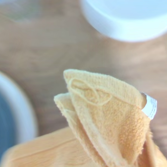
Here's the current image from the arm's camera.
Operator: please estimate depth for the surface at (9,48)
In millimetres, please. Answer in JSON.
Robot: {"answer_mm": 334}
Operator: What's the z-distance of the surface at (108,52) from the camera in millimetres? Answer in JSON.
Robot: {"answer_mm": 322}
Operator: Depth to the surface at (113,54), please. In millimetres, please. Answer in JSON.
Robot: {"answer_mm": 321}
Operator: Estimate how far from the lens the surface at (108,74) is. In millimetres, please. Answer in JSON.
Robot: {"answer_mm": 316}
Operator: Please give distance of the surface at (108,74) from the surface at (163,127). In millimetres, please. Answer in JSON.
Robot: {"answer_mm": 108}
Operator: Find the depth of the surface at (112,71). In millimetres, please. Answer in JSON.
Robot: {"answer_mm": 316}
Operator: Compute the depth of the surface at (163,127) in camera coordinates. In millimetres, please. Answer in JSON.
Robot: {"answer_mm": 299}
